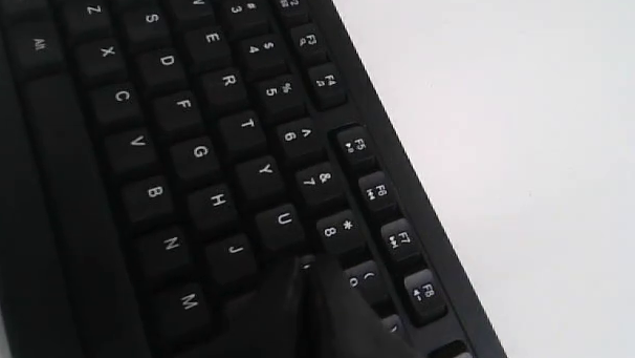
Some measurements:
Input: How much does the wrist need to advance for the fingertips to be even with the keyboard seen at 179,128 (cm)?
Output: Approximately 7.8 cm.
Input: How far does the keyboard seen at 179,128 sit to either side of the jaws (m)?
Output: 0.043 m left to line up with the keyboard seen at 179,128.
